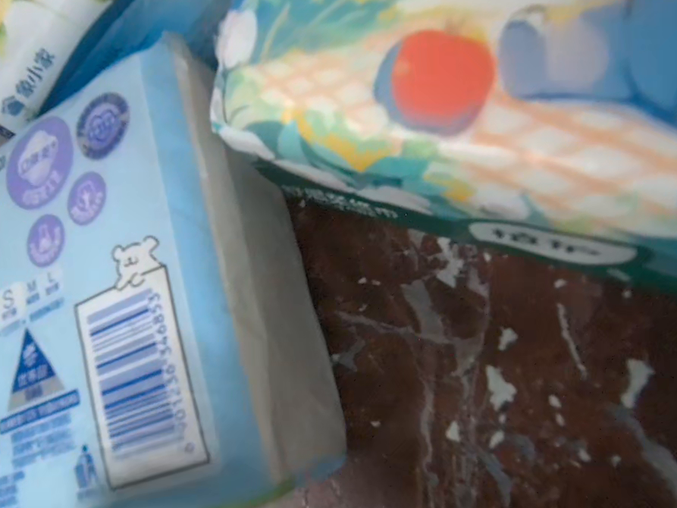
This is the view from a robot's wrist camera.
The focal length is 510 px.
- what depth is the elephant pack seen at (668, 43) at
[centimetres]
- The camera is 7.6 centimetres from the elephant pack seen at (668, 43).
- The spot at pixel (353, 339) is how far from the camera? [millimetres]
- Roughly 147 millimetres from the viewpoint.
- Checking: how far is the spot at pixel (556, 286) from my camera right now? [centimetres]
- I'd estimate 13.2 centimetres.
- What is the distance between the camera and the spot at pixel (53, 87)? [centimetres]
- It's about 12.5 centimetres away.
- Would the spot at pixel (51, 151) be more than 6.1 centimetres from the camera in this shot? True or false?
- true
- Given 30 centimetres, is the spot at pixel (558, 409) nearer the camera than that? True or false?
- true
